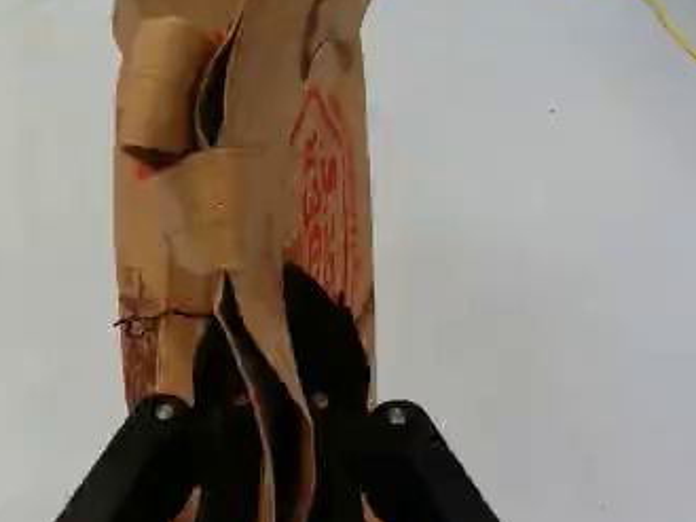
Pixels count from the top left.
Give the depth of the surface at x=474, y=476 relative to the camera. (Unit: centimetres) Tell me briefly. Answer: The depth is 88.9 cm.
The surface at x=555, y=163 or the surface at x=582, y=411, which one's closer? Tell me briefly. Answer: I'd say the surface at x=582, y=411.
Estimate the camera's range to the surface at x=58, y=75. (Unit: centimetres) Tell me briefly. Answer: Estimated at 113.0 cm.
What's the distance between the surface at x=474, y=476 and the surface at x=1, y=117 (centimetres)? Tell me briefly. Answer: approx 122.6 cm
What's the camera's distance to the surface at x=1, y=117 (centimetres)? Tell me briefly. Answer: It's about 105.5 cm away.
How far is the surface at x=582, y=411 located from the surface at x=96, y=216 (centimetres)? Tell me briefly. Answer: My estimate is 98.1 cm.
From where this photo was taken, how far away is the surface at x=614, y=269 (centimetres)? Tell me briefly. Answer: Close to 109.4 cm.
